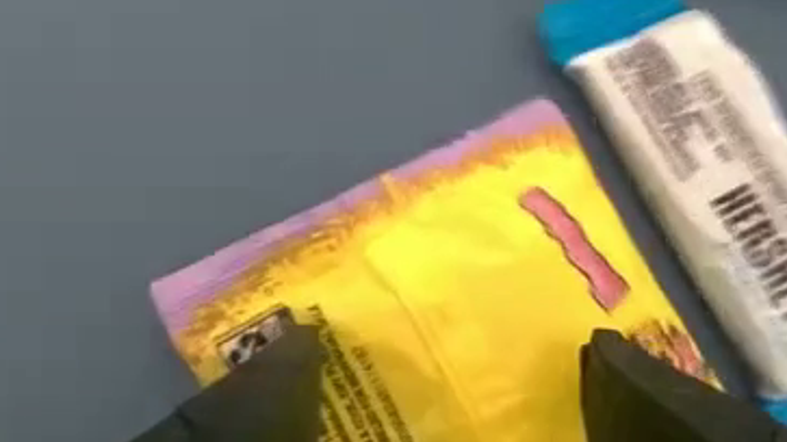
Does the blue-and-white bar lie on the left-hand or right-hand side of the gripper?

right

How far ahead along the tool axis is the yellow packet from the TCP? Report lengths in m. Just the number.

0.008

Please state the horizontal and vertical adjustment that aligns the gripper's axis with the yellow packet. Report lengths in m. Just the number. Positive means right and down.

(-0.001, -0.007)

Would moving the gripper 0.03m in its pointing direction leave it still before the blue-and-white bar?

no

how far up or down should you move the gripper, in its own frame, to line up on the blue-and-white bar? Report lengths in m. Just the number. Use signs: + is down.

-0.011

